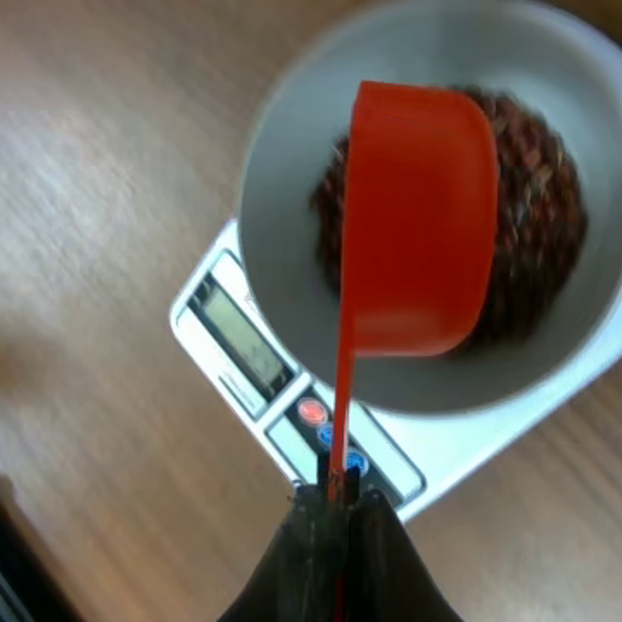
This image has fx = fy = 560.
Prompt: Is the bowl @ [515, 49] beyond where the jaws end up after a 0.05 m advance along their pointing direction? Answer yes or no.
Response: Yes

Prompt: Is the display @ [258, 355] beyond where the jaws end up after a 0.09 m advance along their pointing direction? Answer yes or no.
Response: Yes

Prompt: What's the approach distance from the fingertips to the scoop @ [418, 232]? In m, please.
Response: 0.011 m

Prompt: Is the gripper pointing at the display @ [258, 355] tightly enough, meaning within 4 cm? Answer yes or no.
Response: No

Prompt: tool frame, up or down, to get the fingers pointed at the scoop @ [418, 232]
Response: Up

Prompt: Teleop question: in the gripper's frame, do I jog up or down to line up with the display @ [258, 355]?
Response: Down

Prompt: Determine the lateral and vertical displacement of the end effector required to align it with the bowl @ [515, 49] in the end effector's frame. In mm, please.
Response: 47 mm right, 73 mm up

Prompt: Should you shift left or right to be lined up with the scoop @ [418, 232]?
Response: Right

